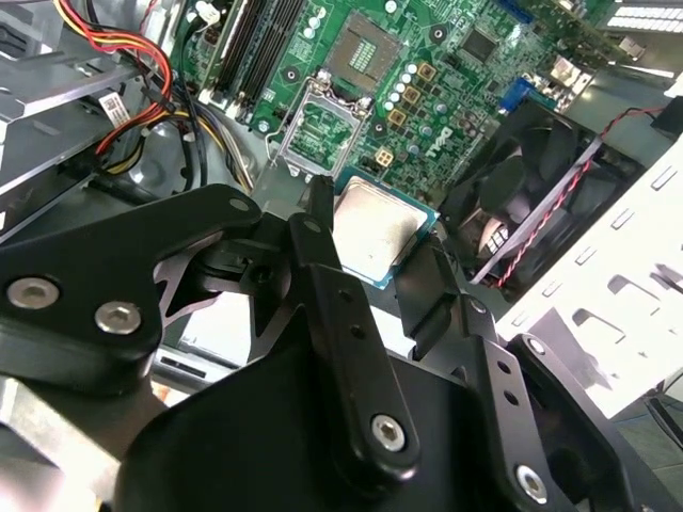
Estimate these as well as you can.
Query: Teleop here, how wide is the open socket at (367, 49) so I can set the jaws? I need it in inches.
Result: The open socket at (367, 49): about 1.6 inches.
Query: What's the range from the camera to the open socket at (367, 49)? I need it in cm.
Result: Around 29.2 centimeters.
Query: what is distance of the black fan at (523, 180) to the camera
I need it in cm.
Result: Roughly 22.4 centimeters.
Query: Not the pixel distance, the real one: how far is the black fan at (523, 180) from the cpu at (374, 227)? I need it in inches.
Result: roughly 4.7 inches
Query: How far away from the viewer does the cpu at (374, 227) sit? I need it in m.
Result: That's 0.148 meters.
